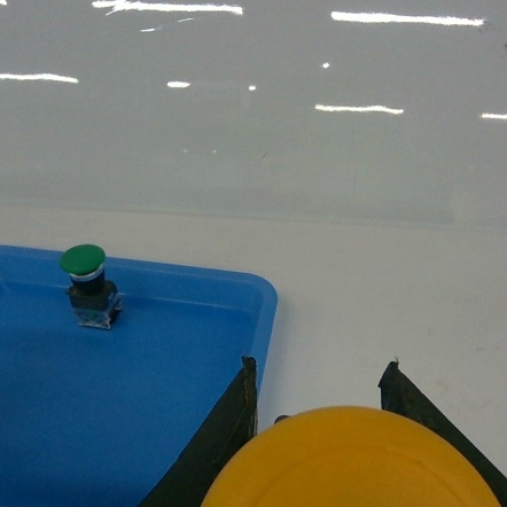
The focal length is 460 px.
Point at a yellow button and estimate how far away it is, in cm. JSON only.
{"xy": [355, 481], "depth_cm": 6.2}
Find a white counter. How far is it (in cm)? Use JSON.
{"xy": [452, 316], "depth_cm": 47.2}
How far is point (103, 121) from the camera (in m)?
0.57
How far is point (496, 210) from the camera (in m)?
0.60
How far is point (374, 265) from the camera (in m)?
0.53
